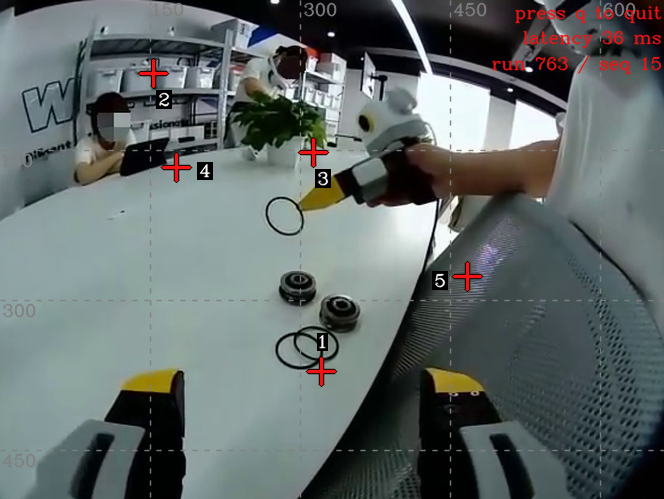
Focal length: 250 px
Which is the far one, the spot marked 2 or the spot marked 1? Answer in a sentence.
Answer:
The spot marked 2 is farther.
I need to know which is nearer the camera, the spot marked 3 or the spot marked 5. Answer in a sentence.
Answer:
The spot marked 5 is closest.
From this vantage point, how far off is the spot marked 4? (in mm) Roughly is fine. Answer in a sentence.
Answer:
That's 825 mm.
